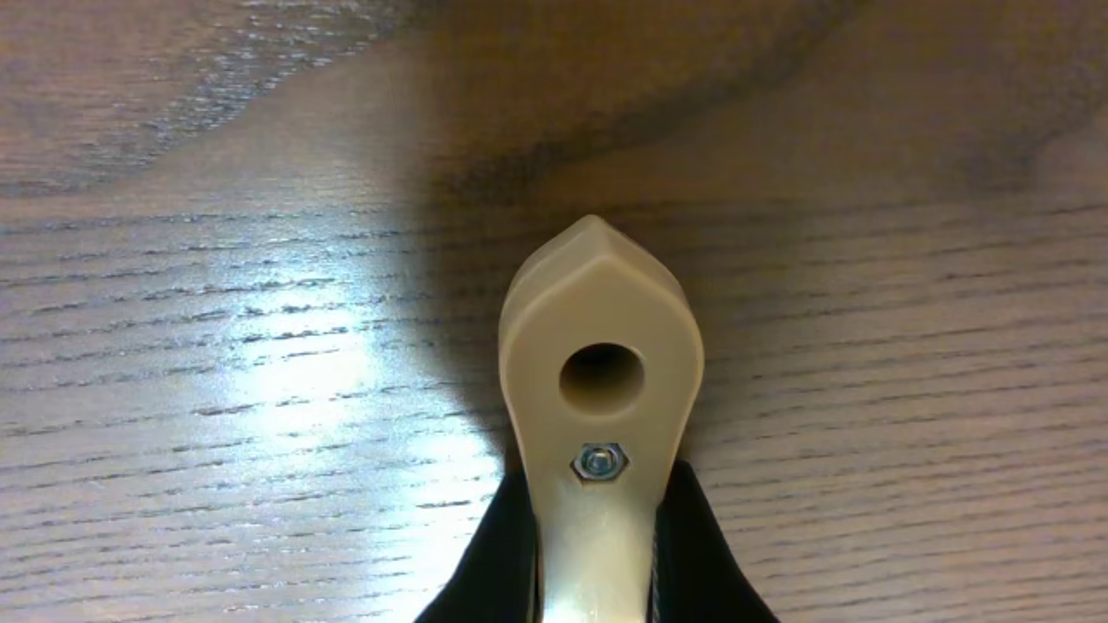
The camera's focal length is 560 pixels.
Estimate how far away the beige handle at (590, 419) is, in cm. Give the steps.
True span ≈ 2.3 cm
Edge pixels: (513, 419), (686, 419)
Apparent span = 686 - 513 = 173 px
Distance = focal length * true span / apparent span = 560 * 2.3 / 173 = 7.4 cm
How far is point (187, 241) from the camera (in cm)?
7.4
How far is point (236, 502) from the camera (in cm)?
9.4
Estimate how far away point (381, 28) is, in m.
0.064
